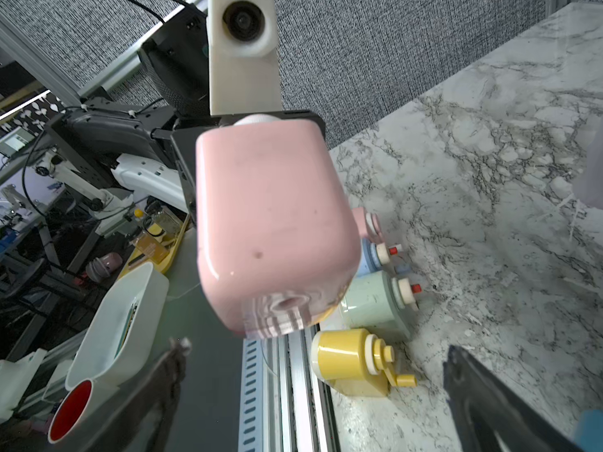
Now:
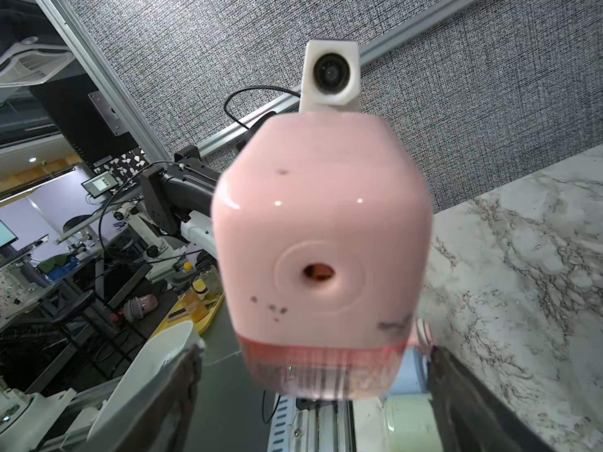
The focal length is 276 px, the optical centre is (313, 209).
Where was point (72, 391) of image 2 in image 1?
[41, 351]
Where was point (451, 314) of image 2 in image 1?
[398, 207]
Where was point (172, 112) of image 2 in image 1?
[64, 25]
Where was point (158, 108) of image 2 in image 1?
[43, 21]
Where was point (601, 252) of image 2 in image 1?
[527, 127]
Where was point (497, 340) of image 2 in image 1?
[437, 220]
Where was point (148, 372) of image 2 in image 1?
[115, 321]
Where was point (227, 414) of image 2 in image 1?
[202, 334]
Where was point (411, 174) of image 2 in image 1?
moved
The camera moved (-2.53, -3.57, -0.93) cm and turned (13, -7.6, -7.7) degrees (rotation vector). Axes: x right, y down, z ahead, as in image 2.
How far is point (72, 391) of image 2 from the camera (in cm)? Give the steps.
Match in image 1: (41, 351)
Lens distortion: small, but non-square pixels can throw off triangulation
Depth by eye ~ 76.0 cm
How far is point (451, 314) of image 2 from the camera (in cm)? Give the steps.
Match in image 1: (398, 207)
Lens distortion: small, but non-square pixels can throw off triangulation
Depth by eye ~ 45.5 cm
